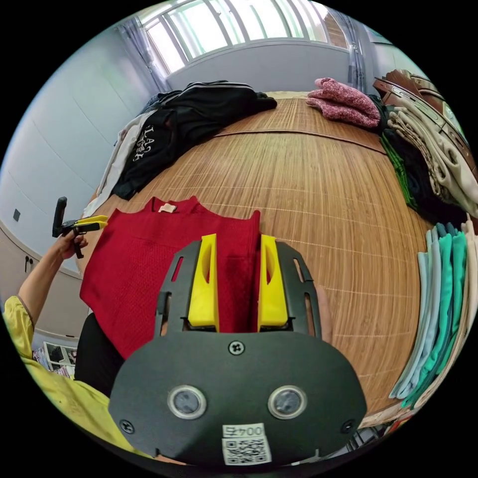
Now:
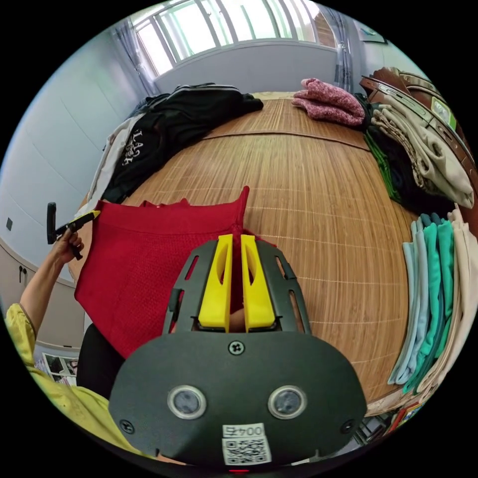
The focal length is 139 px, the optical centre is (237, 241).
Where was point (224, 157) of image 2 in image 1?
[237, 155]
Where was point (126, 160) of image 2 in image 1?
[137, 155]
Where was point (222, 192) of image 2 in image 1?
[233, 190]
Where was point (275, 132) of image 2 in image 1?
[289, 131]
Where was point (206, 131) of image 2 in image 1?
[218, 128]
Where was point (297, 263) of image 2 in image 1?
[311, 269]
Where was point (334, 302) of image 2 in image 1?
[346, 314]
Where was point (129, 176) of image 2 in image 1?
[140, 171]
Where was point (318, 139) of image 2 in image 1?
[334, 139]
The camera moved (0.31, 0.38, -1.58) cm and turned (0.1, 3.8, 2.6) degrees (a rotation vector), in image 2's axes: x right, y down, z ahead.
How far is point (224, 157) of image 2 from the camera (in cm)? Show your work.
In image 1: (237, 155)
Lens distortion: too large to triangulate
Estimated depth ≈ 40.4 cm
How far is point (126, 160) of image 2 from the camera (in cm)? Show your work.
In image 1: (137, 155)
Lens distortion: too large to triangulate
Estimated depth ≈ 46.0 cm
